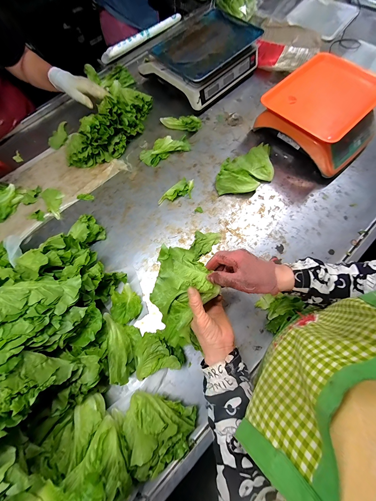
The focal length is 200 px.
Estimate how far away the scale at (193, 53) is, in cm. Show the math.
Edges: (138, 71), (263, 32)
Actual span ≈ 47.4 cm
Apparent span = √((263 - 138)² + (71 - 32)²) = 131 px
Distance from the camera = focal length × actual span / apparent span = 200 × 47.4 / 131 = 72.4 cm
